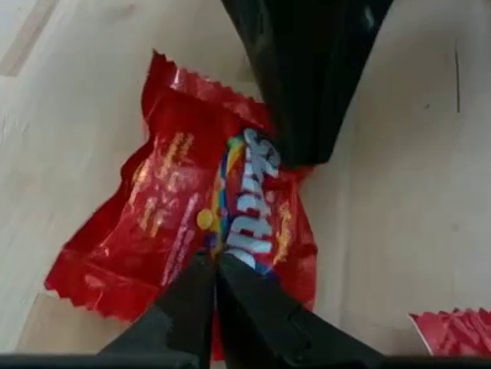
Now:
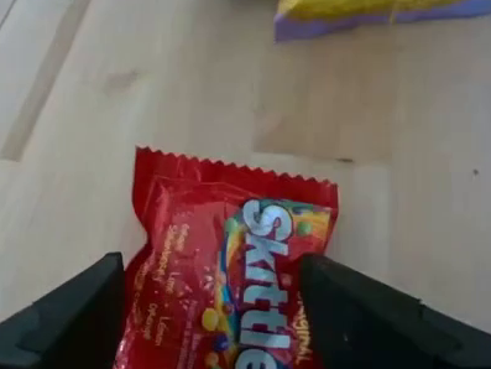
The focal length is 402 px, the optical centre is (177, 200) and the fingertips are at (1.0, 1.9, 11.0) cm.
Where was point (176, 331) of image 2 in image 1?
[171, 225]
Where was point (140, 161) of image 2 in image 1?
[154, 66]
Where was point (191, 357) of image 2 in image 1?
[182, 250]
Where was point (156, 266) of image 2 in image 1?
[159, 165]
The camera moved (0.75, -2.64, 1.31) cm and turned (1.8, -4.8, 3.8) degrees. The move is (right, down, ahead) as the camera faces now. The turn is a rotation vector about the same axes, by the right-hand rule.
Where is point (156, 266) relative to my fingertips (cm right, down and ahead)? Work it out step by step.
Match in image 1: (159, 165)
Lens distortion: small
Corrected for the turn = (159, 165) rotated by (-1.8, 4.8, -3.8) degrees = (191, 178)
Shift in y = 178 - 266 = -88 px
Pixels from centre = 178 - 200 = -22 px
Depth = (focal length · move down - pixels from centre · move ahead) / shift = (402 · (-2.64) - (-22) · 1.31) / (-88) = (-1061.28 - (-28.82)) / (-88) = -1032.46 / (-88) = 11.7 cm
Right of the camera = (x - centre x) · depth / focal length = (156 - 177) · 11.7 / 402 = -0.6 cm
Down from the camera = (y - centre y) · depth / focal length = (266 - 200) · 11.7 / 402 = 1.9 cm
Offset = (right, down, depth) - fingertips = (-0.6, 1.9, 11.7) - (1.0, 1.9, 11.0) = (-1.6, 0.0, 0.7) cm
Between the fingers? maybe
